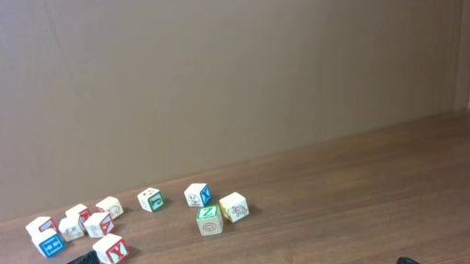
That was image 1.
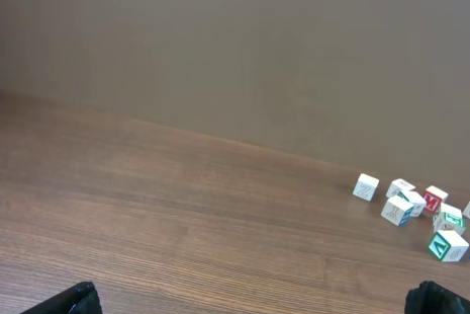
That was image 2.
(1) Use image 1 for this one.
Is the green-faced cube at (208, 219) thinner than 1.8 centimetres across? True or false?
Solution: false
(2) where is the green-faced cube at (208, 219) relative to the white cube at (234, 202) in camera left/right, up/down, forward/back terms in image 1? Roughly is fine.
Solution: 3 centimetres left, 2 centimetres down, 2 centimetres back
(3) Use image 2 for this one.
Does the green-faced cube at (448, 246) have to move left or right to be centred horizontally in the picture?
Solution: left
